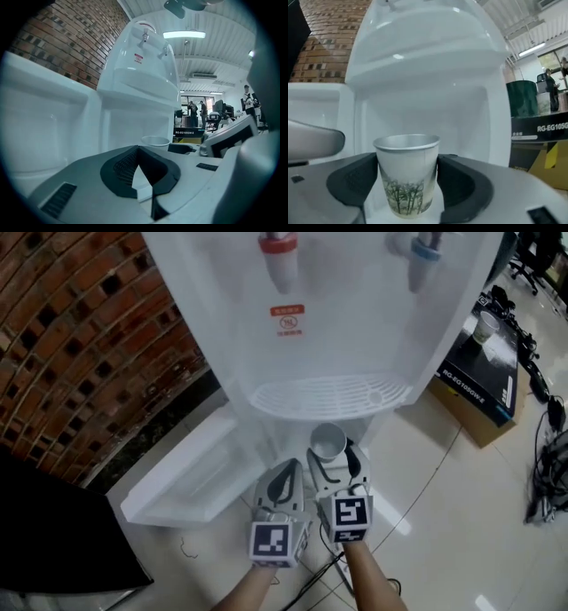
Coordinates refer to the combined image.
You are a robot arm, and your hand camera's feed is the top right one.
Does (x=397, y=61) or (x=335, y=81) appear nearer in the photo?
(x=397, y=61)

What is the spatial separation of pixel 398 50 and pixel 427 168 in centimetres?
14.7

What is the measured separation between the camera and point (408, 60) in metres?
0.114

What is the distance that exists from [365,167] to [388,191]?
39 millimetres

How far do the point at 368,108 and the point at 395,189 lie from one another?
0.490 feet

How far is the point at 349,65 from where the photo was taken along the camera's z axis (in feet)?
0.428

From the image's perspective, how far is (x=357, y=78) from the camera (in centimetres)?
13.1

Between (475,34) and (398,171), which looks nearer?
(398,171)

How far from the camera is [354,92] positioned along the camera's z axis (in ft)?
0.471

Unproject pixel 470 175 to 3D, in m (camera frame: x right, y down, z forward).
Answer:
(0.029, 0.040, 0.054)

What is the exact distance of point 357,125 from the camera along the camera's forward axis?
0.146 m

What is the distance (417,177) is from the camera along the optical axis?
7.0 cm

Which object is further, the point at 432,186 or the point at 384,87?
the point at 384,87

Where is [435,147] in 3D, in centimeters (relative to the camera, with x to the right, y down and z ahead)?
(0.7, 3.0, 7.8)

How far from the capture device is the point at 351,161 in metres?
0.051

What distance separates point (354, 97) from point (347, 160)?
0.467 feet

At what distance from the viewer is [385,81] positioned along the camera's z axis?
146 mm

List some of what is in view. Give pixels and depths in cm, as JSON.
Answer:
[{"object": "paper cup", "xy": [407, 175], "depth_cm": 6.8}]
